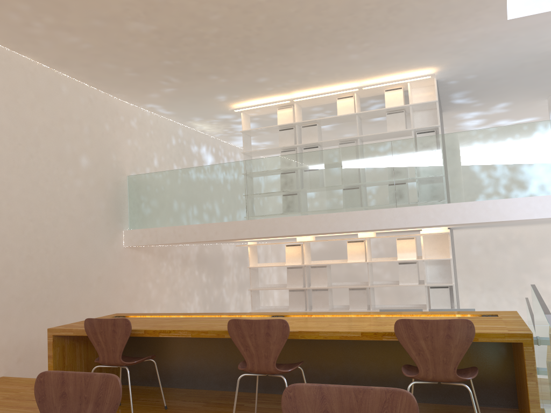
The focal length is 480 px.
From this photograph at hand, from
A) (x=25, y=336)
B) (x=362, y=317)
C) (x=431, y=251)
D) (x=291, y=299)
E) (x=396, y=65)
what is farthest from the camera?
(x=291, y=299)

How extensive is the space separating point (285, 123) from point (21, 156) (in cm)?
357

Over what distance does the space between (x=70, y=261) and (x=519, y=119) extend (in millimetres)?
8292

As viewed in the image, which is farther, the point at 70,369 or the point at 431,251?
the point at 431,251

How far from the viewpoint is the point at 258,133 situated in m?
7.43

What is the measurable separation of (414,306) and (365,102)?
321 cm

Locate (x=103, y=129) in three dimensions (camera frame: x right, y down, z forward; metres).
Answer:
(-2.28, -1.02, 6.33)

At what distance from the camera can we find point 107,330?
317 centimetres

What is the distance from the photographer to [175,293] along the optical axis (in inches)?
298

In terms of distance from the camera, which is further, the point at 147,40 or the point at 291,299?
the point at 291,299

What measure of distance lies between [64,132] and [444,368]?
16.4 ft

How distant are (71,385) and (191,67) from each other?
15.4 ft

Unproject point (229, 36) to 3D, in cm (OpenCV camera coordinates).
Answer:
(-49, -181, 508)

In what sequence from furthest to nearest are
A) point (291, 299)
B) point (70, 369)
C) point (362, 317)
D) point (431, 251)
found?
1. point (291, 299)
2. point (431, 251)
3. point (70, 369)
4. point (362, 317)

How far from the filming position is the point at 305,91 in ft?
22.3

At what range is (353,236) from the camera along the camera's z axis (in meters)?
9.88

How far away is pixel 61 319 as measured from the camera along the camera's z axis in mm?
5408

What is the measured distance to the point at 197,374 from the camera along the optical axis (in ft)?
12.6

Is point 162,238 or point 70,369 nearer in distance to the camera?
point 70,369

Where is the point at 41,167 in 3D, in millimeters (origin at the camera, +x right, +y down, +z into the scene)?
(-2617, -436, 5329)

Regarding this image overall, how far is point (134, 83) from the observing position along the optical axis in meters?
6.17

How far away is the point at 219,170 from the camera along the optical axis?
20.2 feet

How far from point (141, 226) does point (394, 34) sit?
4032mm
